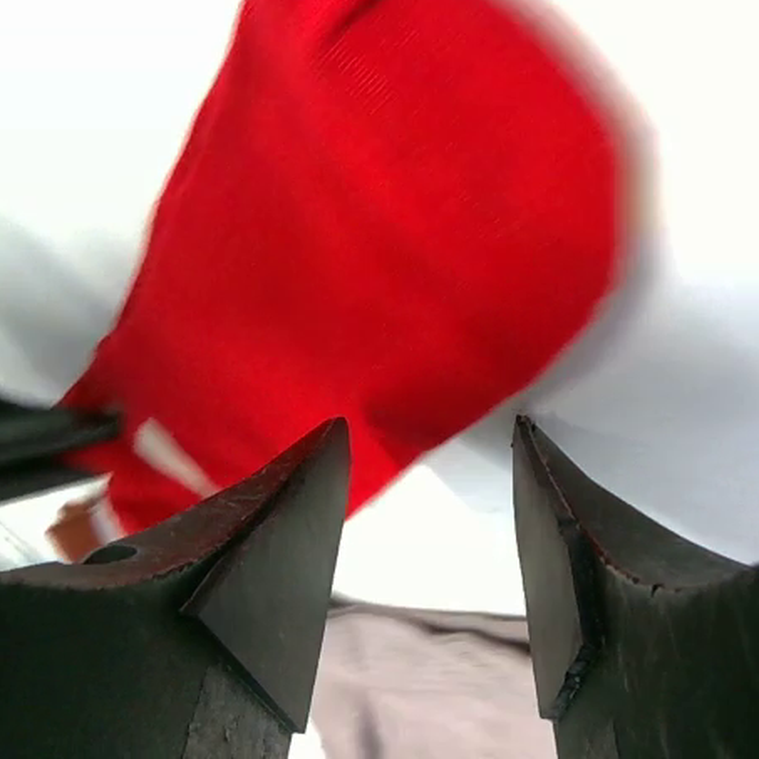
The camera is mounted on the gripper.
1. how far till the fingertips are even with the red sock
2.0 cm.
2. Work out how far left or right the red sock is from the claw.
0.8 cm to the left.
